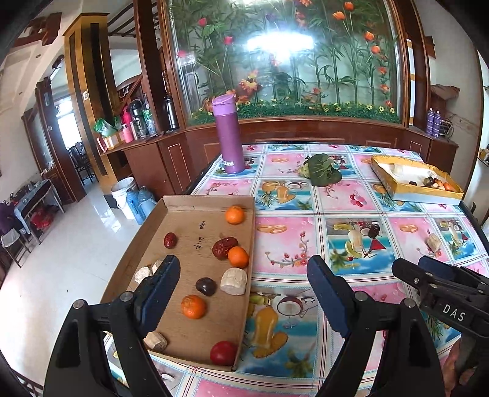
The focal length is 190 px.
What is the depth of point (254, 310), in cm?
21.8
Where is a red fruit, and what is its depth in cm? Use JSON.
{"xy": [224, 352], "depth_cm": 15.2}
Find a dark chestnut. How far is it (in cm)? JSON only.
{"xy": [205, 285], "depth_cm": 23.0}
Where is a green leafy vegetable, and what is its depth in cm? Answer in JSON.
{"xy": [322, 171], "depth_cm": 42.2}
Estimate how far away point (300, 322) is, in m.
0.193
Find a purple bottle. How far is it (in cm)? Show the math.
Position in the image: (228, 134)
Endpoints: (217, 136), (239, 132)
Size in the image = sqrt((239 - 217)**2 + (136 - 132)**2) = 22 px
Real size ~ 5.9 cm
Distance = focal length * real size / size in the image = 190 * 5.9 / 22 = 51.0 cm
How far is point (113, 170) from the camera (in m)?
1.678
